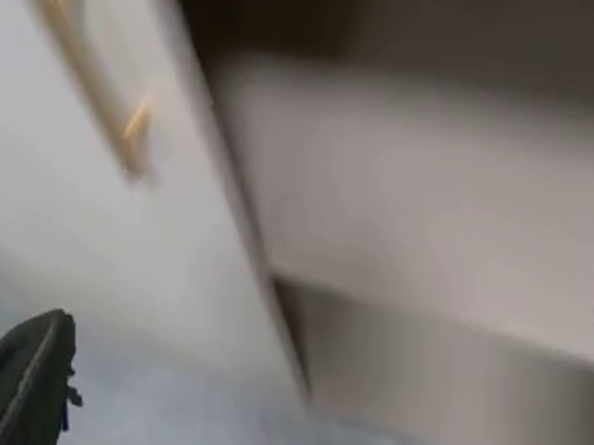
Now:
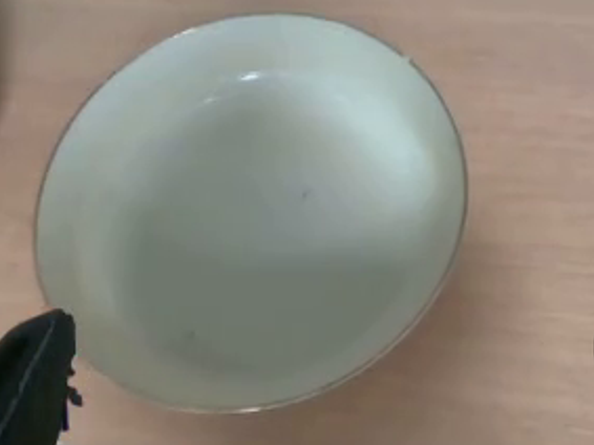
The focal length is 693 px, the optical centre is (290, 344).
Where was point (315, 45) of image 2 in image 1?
out of view
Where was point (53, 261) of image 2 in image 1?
out of view
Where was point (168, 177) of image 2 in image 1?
out of view
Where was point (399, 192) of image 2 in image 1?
out of view
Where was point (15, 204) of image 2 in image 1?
out of view
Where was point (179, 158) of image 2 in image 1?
out of view
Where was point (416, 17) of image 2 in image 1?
out of view
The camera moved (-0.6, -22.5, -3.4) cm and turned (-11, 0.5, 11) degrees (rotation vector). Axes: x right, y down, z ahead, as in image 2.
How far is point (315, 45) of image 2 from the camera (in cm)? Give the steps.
In image 1: out of view, so can't triangulate
Estimated depth: about 24.6 cm
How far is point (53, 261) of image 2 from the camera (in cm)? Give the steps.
In image 1: out of view, so can't triangulate
Estimated depth: about 23.2 cm
